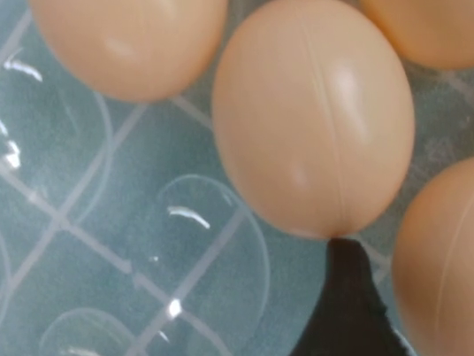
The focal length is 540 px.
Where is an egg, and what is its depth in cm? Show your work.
Position in the image: (131, 19)
Edge pixels: (37, 24), (224, 24)
Size in pixels = 224 - 37 = 187 px
Actual size: about 4.1 cm
Depth = focal length * actual size / size in pixels = 540 * 4.1 / 187 = 11.8 cm
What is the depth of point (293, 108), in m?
0.111
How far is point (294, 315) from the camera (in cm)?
15.6
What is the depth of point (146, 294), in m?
0.160
